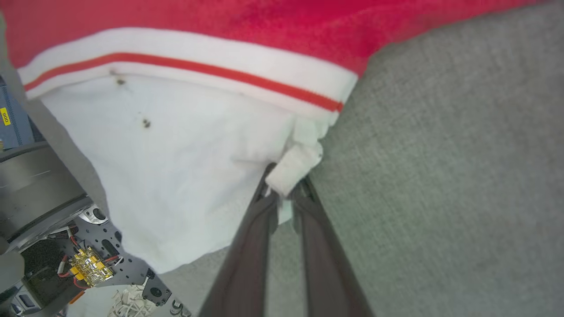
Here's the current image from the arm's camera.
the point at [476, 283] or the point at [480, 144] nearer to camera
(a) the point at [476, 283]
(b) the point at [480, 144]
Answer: b
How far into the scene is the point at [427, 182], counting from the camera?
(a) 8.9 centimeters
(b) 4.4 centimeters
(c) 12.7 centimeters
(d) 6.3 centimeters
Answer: a
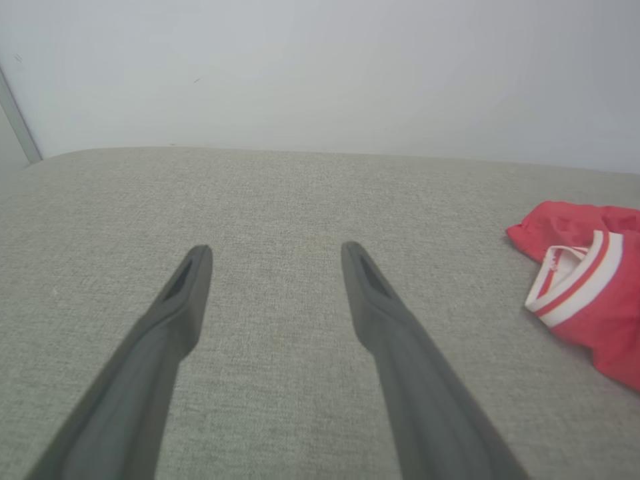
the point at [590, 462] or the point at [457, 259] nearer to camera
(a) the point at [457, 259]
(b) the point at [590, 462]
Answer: b
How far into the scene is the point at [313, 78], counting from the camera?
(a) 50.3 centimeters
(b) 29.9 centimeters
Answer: a
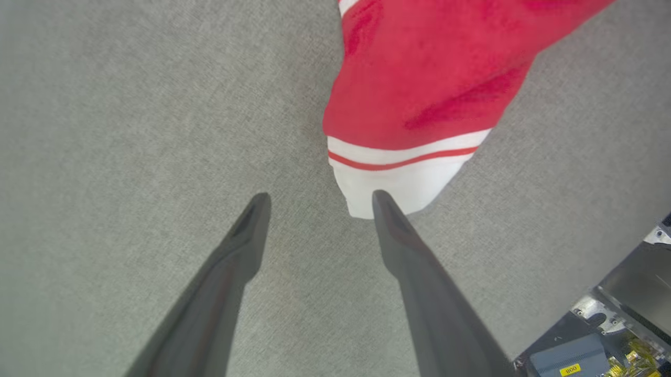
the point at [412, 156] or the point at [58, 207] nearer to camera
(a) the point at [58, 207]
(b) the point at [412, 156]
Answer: b
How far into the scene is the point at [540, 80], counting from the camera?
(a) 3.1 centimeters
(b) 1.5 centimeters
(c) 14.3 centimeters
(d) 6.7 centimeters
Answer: c
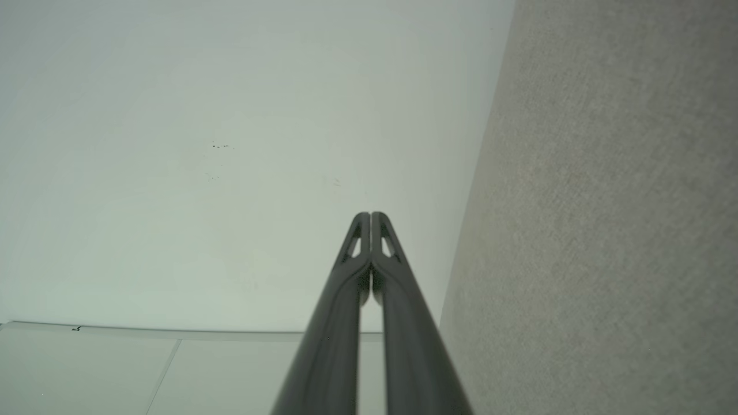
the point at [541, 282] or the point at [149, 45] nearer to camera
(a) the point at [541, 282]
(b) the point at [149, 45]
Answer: a
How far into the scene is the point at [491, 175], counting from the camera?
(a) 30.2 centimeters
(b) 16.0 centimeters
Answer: a
